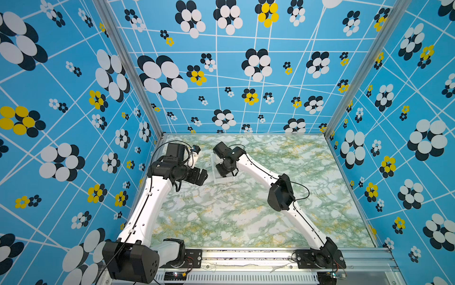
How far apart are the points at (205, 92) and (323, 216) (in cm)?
91.6
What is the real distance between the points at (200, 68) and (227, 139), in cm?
47.8
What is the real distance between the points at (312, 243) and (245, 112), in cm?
79.3
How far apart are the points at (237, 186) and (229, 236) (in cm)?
26.1
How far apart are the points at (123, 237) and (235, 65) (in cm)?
86.0
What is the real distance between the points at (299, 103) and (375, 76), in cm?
37.0
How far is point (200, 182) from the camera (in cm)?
69.6
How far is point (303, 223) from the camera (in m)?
0.654
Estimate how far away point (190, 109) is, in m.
1.108
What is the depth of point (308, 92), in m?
1.016
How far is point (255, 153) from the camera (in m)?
1.125
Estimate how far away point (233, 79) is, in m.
0.969
